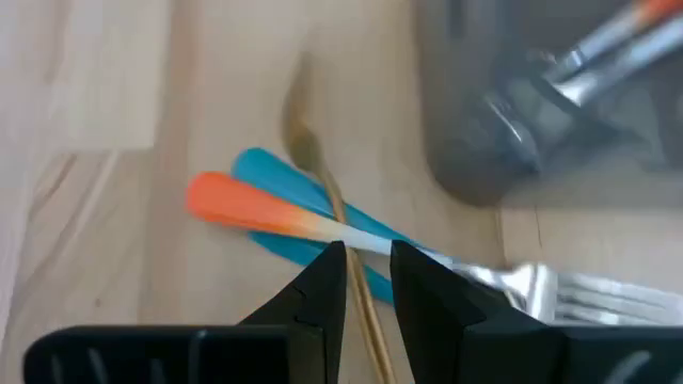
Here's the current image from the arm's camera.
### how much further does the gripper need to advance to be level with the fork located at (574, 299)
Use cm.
approximately 1.3 centimeters

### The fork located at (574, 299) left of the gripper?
no

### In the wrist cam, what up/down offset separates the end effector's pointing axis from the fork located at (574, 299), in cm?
2.8 centimeters down

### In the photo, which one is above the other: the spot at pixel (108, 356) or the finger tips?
the finger tips

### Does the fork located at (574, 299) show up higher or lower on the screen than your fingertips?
lower

